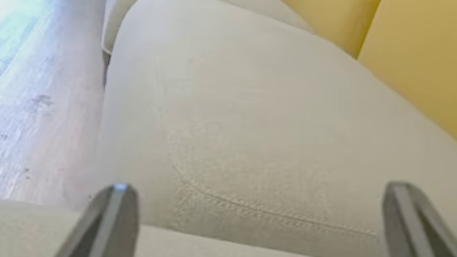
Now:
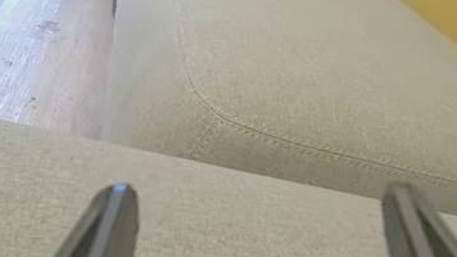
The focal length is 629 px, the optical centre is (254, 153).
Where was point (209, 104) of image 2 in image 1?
[185, 178]
